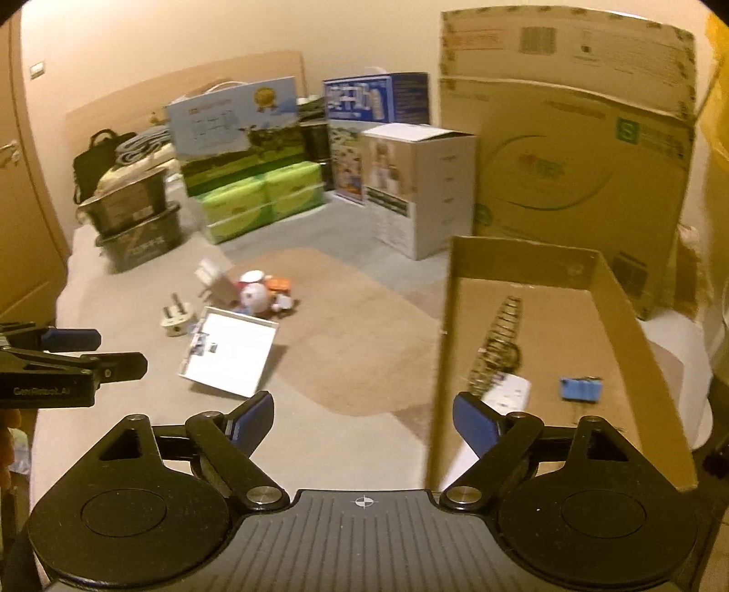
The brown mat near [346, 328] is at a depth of 39 centimeters.
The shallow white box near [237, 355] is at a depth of 34 centimeters.
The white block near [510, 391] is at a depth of 29 centimeters.
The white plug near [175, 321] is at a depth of 40 centimeters.
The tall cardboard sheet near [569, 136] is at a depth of 33 centimeters.
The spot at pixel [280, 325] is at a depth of 41 centimeters.
